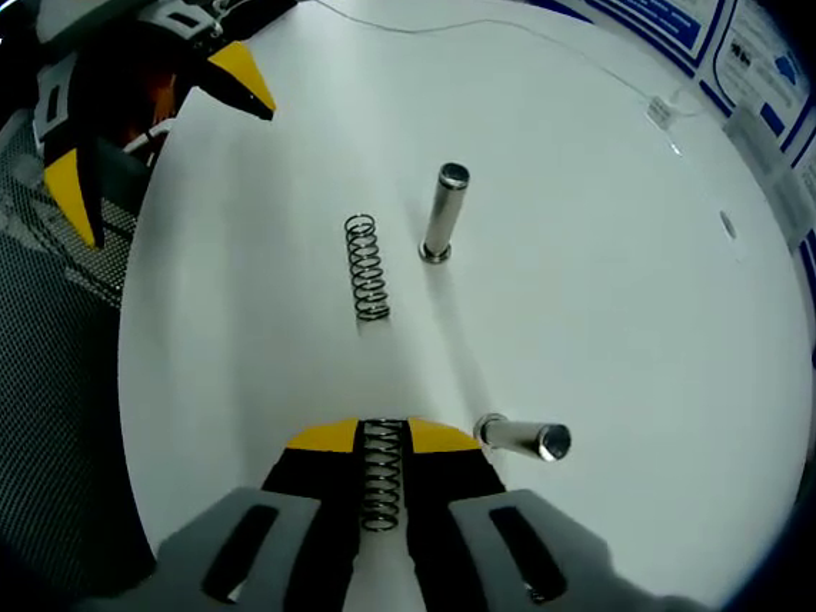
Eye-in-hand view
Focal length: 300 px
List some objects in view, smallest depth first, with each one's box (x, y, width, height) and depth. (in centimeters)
silver metal pin: [473, 413, 99, 49]; 6.4 cm
silver metal pin: [420, 163, 50, 100]; 10.0 cm

